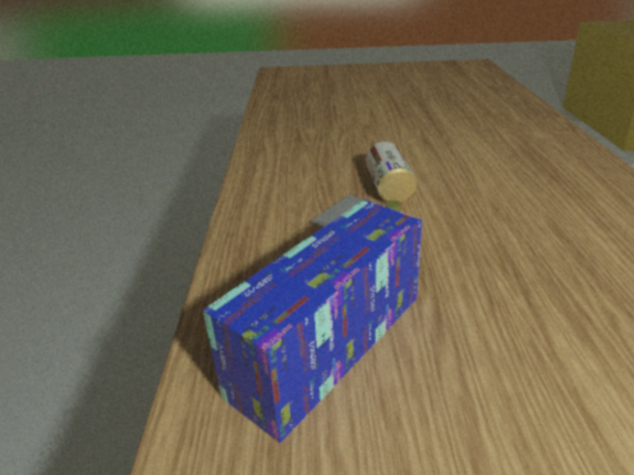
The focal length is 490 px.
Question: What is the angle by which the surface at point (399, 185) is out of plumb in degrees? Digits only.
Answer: 0

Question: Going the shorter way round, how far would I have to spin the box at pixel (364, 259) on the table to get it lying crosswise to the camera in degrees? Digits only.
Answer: 49

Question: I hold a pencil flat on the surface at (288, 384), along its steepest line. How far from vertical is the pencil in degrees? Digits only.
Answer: 0

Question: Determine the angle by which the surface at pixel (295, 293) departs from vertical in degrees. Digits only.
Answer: 90

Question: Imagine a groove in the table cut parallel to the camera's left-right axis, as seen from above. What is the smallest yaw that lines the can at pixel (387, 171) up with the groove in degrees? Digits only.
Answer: 84

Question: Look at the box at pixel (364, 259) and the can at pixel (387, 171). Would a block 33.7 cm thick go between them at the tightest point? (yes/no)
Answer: No

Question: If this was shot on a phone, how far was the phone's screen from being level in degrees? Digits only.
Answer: 56

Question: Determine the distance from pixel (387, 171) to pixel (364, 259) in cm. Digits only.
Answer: 32.5

